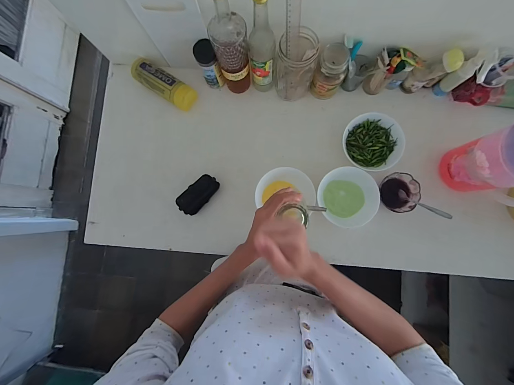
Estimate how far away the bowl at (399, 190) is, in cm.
58.8
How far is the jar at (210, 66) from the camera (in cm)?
59.7
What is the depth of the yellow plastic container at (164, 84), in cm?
63.6
